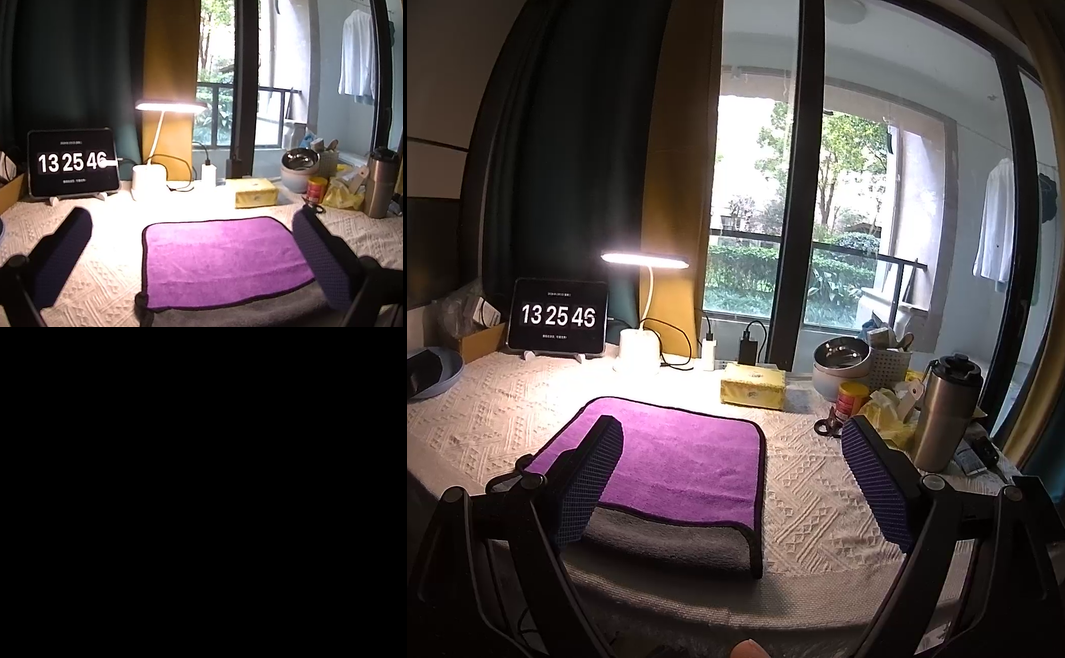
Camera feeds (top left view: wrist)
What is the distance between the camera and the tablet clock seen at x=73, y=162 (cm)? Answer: About 57.3 centimeters.
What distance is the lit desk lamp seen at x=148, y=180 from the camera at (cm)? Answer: About 63.8 centimeters.
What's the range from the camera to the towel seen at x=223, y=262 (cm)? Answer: About 38.7 centimeters.
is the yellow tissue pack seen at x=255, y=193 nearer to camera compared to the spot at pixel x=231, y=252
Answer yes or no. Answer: No.
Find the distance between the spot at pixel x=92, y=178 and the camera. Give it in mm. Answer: About 592 millimeters.
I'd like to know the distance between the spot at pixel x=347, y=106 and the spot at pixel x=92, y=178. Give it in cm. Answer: About 264.6 centimeters.
